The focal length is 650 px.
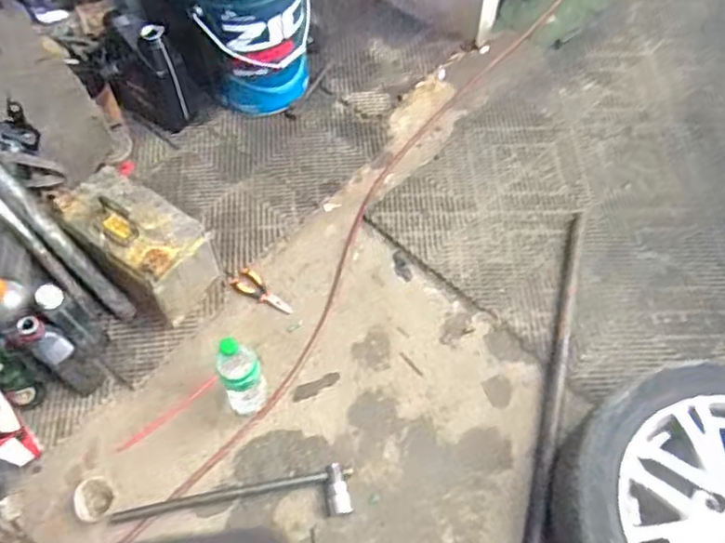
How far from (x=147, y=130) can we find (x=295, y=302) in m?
0.619

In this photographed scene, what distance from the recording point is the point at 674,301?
4.568ft

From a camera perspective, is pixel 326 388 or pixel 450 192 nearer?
pixel 326 388

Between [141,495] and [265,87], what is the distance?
3.276ft

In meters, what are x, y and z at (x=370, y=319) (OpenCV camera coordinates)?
(0.017, 0.106, 1.429)

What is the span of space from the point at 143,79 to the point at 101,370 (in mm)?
725

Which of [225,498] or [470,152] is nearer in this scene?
[225,498]

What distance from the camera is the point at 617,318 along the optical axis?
1.382 m

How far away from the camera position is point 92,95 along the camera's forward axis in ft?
4.728

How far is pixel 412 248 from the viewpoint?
1.509 m

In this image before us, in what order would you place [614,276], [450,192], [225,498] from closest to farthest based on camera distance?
[225,498], [614,276], [450,192]

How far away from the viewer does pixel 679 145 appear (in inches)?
62.44

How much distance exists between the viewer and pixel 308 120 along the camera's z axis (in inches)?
67.62

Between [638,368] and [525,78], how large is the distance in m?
0.818

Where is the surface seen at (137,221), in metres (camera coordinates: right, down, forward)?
(-0.451, -0.099, 1.294)

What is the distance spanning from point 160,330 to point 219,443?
0.286m

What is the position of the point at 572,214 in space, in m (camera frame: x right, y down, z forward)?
(0.489, -0.133, 1.511)

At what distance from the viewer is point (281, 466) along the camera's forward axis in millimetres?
1265

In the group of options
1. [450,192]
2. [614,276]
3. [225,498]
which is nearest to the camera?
[225,498]

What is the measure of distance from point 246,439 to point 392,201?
0.654 meters

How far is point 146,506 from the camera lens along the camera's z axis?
47.81 inches

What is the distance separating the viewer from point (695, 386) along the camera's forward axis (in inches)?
44.45
